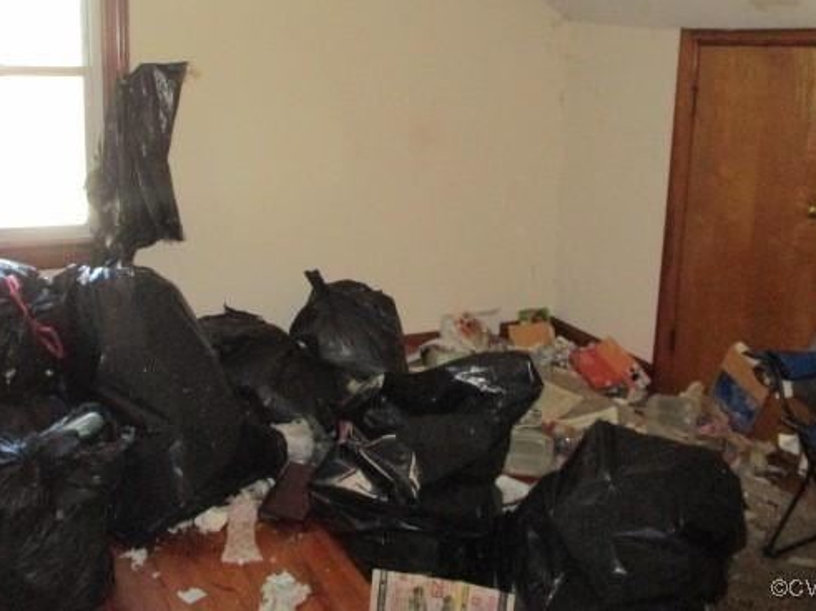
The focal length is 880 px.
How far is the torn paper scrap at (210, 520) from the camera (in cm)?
238.1
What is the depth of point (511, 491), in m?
2.730
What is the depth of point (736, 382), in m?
3.152
